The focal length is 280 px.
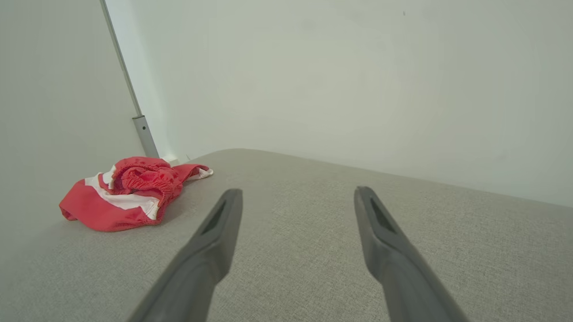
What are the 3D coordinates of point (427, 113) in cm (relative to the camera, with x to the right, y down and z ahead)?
(26.5, -9.0, 52.1)

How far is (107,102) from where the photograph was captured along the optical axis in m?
1.03

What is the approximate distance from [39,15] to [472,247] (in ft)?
3.90

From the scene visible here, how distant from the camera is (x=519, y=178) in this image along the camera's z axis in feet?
1.47

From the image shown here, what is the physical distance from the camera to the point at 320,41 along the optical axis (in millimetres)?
622

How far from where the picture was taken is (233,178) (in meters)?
0.49

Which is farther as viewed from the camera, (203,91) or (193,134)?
(193,134)

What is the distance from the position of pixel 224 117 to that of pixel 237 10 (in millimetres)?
305

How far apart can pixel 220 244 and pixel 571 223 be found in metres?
0.37

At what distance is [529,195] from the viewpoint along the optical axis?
1.453 ft

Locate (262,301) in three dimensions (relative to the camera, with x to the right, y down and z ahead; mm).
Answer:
(-22, 122, 237)

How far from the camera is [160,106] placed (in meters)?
1.14

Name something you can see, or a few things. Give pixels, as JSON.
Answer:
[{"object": "garment", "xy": [127, 192]}]

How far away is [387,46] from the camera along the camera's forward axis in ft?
1.75

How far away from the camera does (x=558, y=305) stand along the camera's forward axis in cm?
18.1

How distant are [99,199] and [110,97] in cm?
70.7

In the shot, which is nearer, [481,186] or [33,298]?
[33,298]
